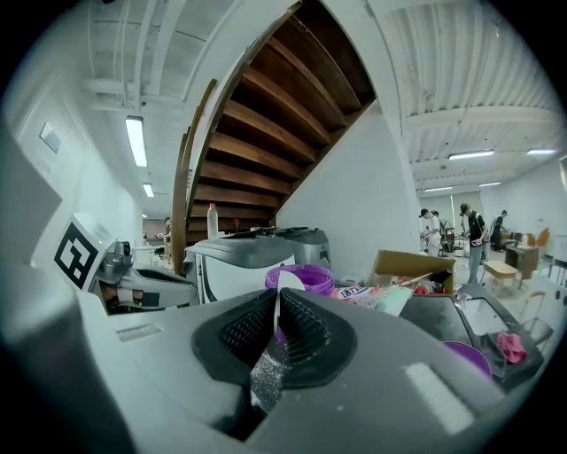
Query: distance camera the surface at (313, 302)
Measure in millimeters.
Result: 79 mm
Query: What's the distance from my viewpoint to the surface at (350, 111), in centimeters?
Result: 114 cm
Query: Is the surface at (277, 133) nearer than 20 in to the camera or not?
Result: no
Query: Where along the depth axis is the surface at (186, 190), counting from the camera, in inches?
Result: 51 in
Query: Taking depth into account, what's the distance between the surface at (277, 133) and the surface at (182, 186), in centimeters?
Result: 115 cm
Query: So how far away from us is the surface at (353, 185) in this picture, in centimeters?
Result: 130 cm
